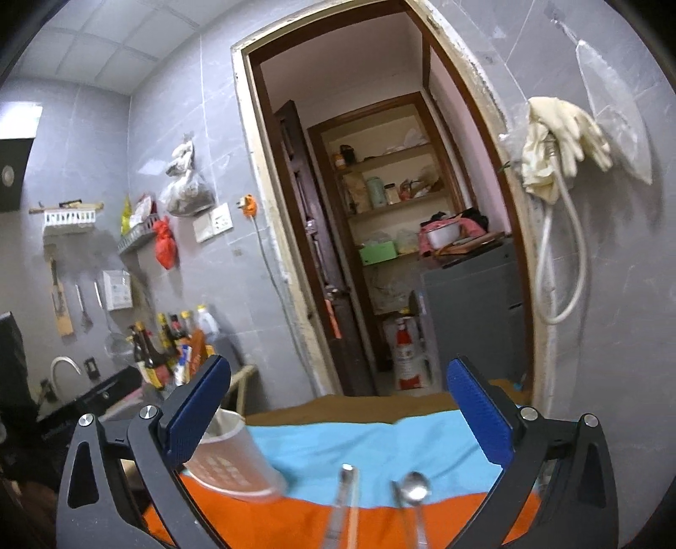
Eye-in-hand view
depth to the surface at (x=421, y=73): 1.35 m
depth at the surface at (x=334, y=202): 1.87 m
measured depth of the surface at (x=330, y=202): 1.85 m
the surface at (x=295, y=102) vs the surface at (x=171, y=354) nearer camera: The surface at (x=171, y=354)
